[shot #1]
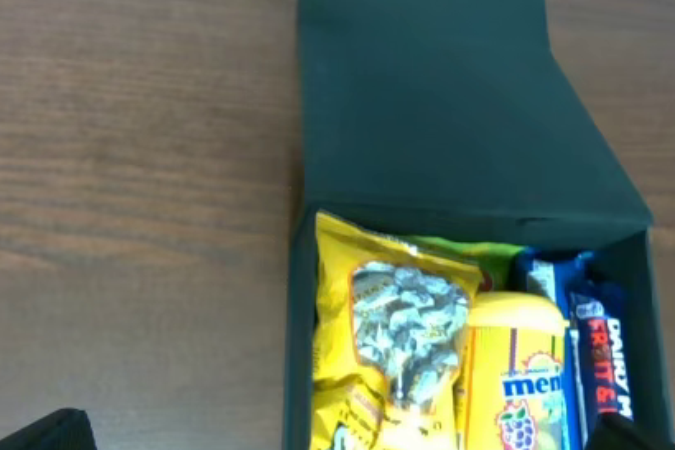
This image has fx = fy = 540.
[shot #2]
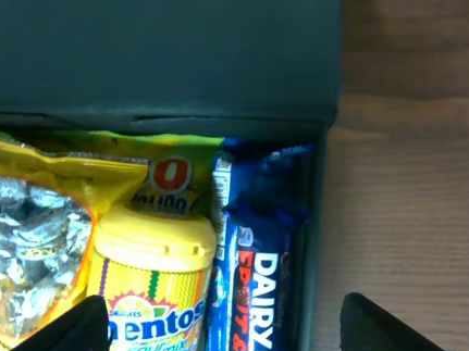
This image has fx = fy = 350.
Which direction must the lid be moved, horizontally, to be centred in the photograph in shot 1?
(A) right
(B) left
(B) left

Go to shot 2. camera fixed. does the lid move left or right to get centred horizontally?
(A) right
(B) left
(A) right

